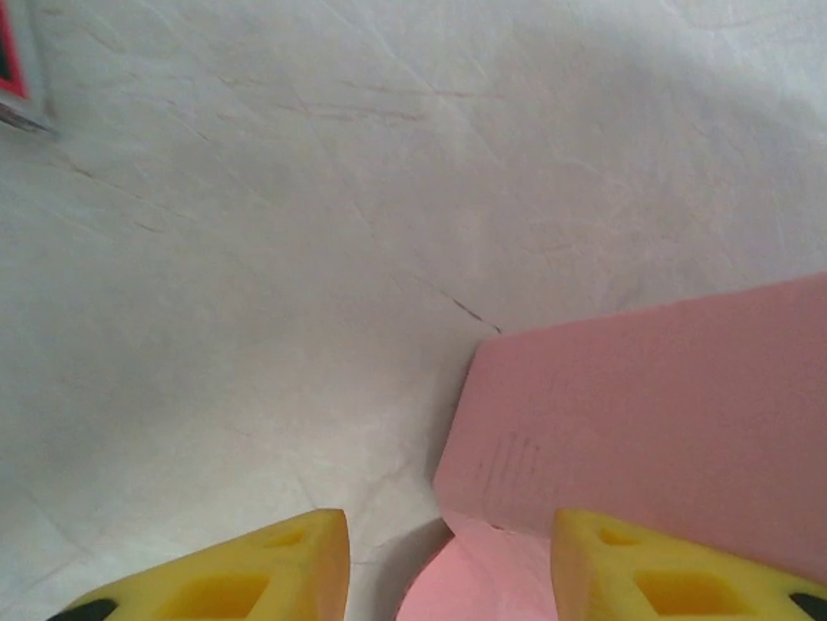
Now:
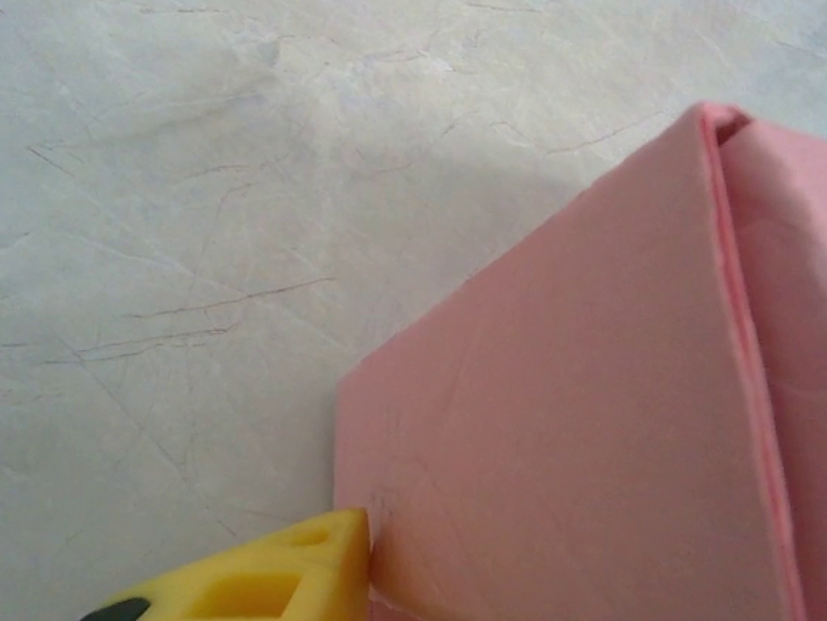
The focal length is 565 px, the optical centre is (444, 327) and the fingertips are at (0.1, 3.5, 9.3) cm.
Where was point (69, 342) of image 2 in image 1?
[298, 92]
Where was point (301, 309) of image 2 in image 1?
[473, 116]
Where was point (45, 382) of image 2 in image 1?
[280, 123]
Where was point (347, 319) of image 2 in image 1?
[505, 136]
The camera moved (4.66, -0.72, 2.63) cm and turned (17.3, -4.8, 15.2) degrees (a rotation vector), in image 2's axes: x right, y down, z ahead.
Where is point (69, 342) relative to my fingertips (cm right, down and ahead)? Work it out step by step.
Same point in image 1: (298, 92)
Lens distortion: small
With the camera's turn undone = (298, 92) rotated by (-17.3, 4.8, -15.2) degrees = (325, 311)
Parallax in x = 325 - 69 = 256 px
Pixels from centre = 325 - 444 = -119 px
Depth = (focal length · move right - pixels from centre · move ahead) / parallax = (565 · 4.66 - (-119) · 2.63) / 256 = (2632.9 - (-312.97)) / 256 = 2945.87 / 256 = 11.5 cm
Right of the camera = (x - centre x) · depth / focal length = (69 - 444) · 11.5 / 565 = -7.6 cm
Down from the camera = (y - centre y) · depth / focal length = (342 - 327) · 11.5 / 565 = 0.3 cm
From the fingertips = (right, down, depth) - fingertips = (-7.6, 0.3, 11.5) - (0.1, 3.5, 9.3) = (-7.7, -3.2, 2.2) cm
Would closing now pinch that exact spot? no
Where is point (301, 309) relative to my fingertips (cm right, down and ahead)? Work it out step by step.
Same point in image 1: (473, 116)
Lens distortion: small
With the camera's turn undone = (473, 116) rotated by (-17.3, 4.8, -15.2) degrees = (486, 287)
Parallax in x = 486 - 301 = 185 px
Pixels from centre = 486 - 444 = 42 px
Depth = (focal length · move right - pixels from centre · move ahead) / parallax = (565 · 4.66 - 42 · 2.63) / 185 = (2632.9 - 110.46) / 185 = 2522.44 / 185 = 13.6 cm
Right of the camera = (x - centre x) · depth / focal length = (301 - 444) · 13.6 / 565 = -3.4 cm
Down from the camera = (y - centre y) · depth / focal length = (309 - 327) · 13.6 / 565 = -0.4 cm
From the fingertips = (right, down, depth) - fingertips = (-3.4, -0.4, 13.6) - (0.1, 3.5, 9.3) = (-3.5, -3.9, 4.3) cm
Would closing now pinch that exact spot? no
